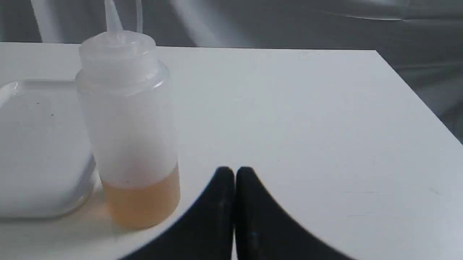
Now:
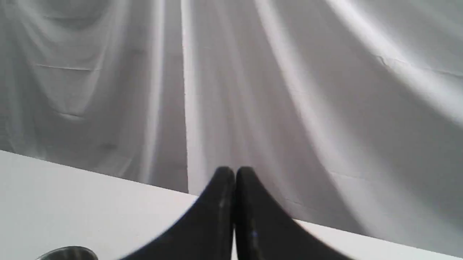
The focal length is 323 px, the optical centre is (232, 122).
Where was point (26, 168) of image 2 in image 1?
out of view
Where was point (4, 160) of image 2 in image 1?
out of view
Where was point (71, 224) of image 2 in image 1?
out of view
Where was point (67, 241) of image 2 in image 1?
out of view
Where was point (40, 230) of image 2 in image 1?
out of view
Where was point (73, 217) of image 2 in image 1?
out of view
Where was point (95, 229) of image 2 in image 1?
out of view
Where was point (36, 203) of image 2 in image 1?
out of view
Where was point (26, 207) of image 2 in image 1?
out of view
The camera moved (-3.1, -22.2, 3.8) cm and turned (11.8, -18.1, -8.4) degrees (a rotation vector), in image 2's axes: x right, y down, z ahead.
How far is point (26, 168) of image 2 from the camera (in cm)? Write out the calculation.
In image 1: out of view, so can't triangulate
Estimated depth ≈ 79.3 cm
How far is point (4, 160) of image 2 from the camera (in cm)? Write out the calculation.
In image 1: out of view, so can't triangulate
Estimated depth ≈ 81.9 cm
